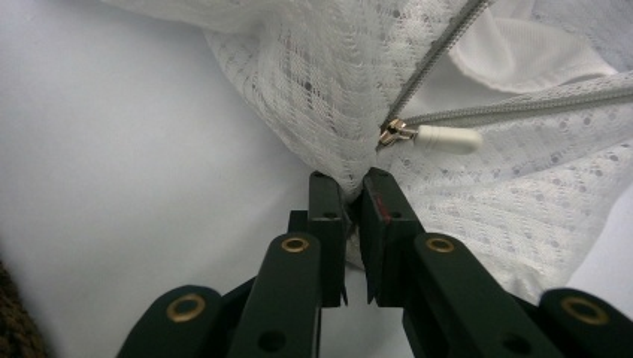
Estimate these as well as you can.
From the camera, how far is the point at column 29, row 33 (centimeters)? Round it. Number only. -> 14
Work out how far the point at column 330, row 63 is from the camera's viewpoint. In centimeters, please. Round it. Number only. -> 8
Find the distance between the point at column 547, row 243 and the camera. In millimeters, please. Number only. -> 97
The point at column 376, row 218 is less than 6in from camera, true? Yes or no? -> yes
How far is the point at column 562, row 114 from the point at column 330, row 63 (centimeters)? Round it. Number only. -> 8
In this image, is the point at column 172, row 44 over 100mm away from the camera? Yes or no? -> yes
